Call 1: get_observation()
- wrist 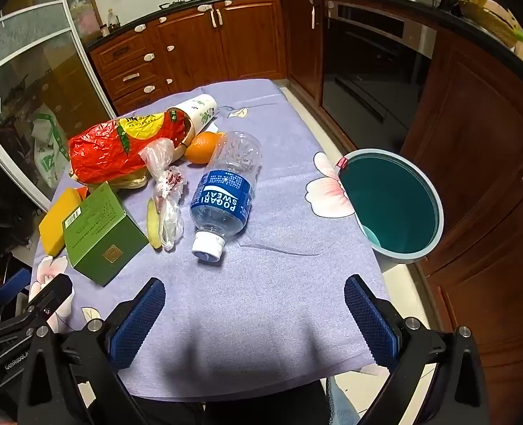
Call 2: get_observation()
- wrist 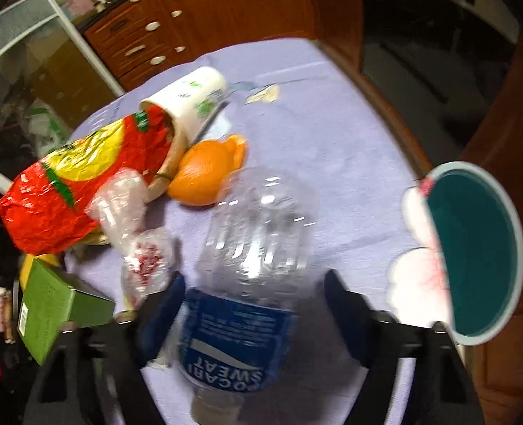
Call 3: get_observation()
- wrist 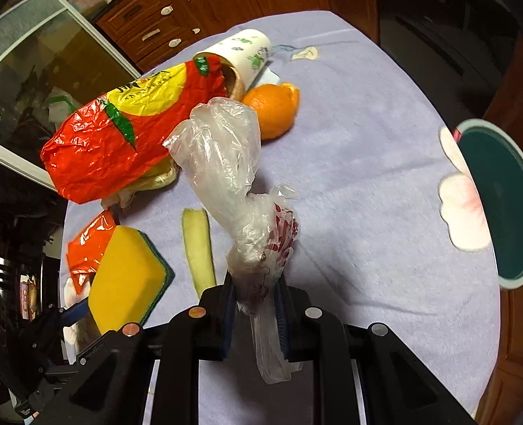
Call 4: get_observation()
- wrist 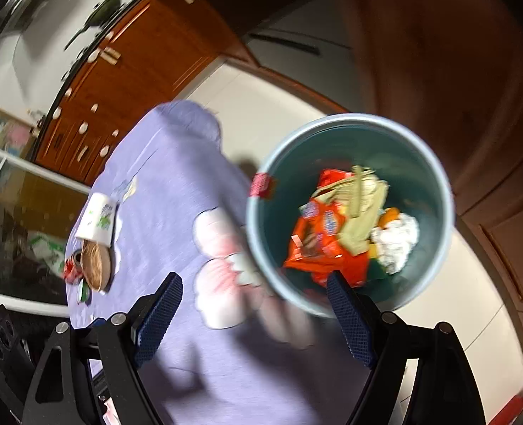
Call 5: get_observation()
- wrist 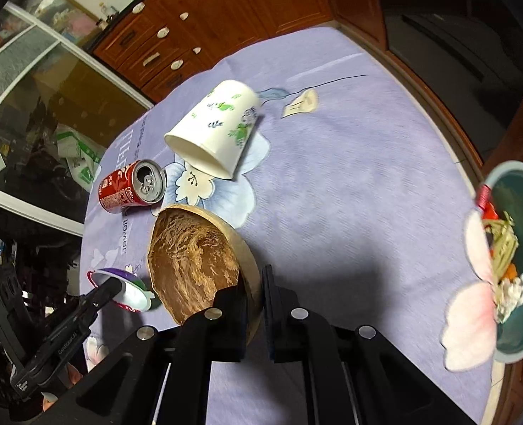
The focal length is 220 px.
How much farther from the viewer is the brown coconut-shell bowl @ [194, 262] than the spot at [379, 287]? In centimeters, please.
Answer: Looks like 2.9 cm.
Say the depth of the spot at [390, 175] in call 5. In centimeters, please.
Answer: 14.5 cm or so.
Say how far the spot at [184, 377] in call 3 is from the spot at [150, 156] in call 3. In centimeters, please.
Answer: Close to 16.1 cm.
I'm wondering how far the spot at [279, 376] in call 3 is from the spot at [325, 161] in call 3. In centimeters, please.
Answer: 15.5 cm
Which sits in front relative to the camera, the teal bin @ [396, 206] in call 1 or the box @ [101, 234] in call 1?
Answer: It's the box.
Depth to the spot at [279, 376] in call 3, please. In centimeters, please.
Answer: The spot at [279, 376] in call 3 sits about 9.1 cm away.
